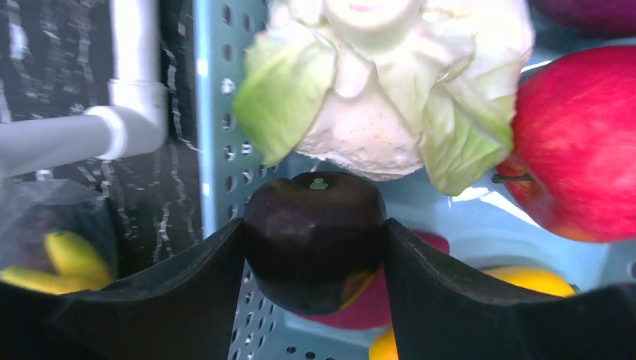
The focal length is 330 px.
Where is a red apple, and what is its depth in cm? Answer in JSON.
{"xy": [575, 119], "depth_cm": 11.2}
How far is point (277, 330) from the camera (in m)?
0.240
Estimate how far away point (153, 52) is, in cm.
21.4
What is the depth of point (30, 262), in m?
0.238
